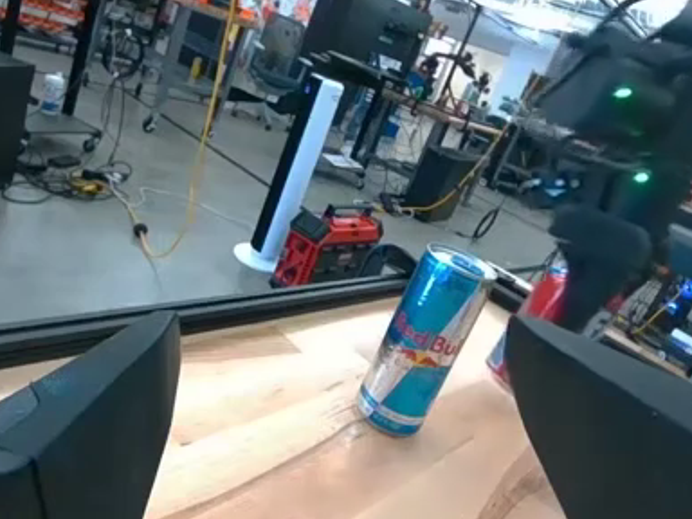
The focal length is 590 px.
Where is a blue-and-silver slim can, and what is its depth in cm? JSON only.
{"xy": [449, 291], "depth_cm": 38.0}
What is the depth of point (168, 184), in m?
3.266
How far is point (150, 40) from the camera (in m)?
3.793
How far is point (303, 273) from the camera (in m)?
2.430
